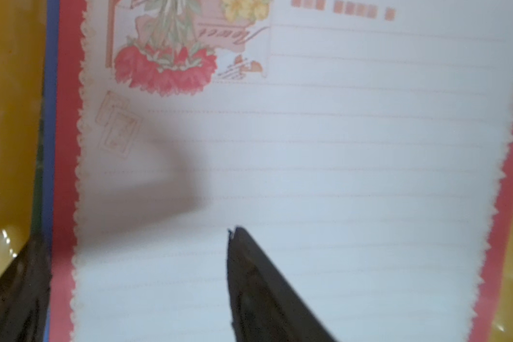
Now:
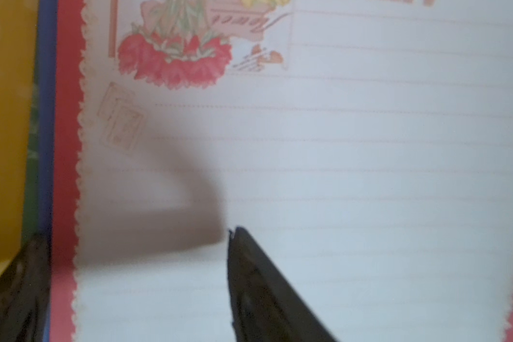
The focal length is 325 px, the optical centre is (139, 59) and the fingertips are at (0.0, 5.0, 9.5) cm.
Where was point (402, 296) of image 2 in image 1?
[382, 289]
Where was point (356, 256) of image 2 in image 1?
[339, 251]
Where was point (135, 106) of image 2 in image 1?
[130, 112]
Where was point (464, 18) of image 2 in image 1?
[421, 31]
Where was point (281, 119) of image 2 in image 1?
[262, 122]
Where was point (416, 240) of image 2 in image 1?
[387, 234]
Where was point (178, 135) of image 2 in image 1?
[169, 138]
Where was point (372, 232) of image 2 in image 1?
[352, 229]
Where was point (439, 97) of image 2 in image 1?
[402, 102]
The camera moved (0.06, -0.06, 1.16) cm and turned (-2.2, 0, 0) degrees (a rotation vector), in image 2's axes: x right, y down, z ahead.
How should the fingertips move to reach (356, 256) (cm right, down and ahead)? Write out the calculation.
Same point in image 1: (339, 251)
Lens distortion: small
Without the rotation = (339, 251) rotated by (2.2, 0, 0) degrees = (335, 235)
Shift in x = 335 - 356 = -21 px
Pixels from centre = 335 - 139 = 196 px
Depth = (focal length * move right - pixels from centre * move ahead) / shift = (325 * 0.06 - 196 * 1.16) / (-21) = (19.5 - 227.36) / (-21) = -207.86 / (-21) = 9.9 cm
Right of the camera ≈ 6.7 cm
Down from the camera ≈ 5.6 cm
Offset = (right, down, depth) - fingertips = (6.7, 5.6, 9.9) - (0.0, 5.0, 9.5) = (6.7, 0.6, 0.4) cm
Between the fingers? no
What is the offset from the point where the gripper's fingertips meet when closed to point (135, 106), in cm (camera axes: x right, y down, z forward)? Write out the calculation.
Same point in image 1: (130, 112)
Lens distortion: small
Without the rotation = (130, 112) rotated by (2.2, 0, 0) degrees = (130, 99)
Shift in y = 99 - 106 = -7 px, too small to triangulate
Depth ≈ 9.1 cm
Right of the camera = (x - centre x) * depth / focal length = (135 - 139) * 9.1 / 325 = -0.1 cm
Down from the camera = (y - centre y) * depth / focal length = (106 - 59) * 9.1 / 325 = 1.3 cm
Offset = (right, down, depth) - fingertips = (-0.1, 1.3, 9.1) - (0.0, 5.0, 9.5) = (-0.1, -3.7, -0.4) cm
Between the fingers? no
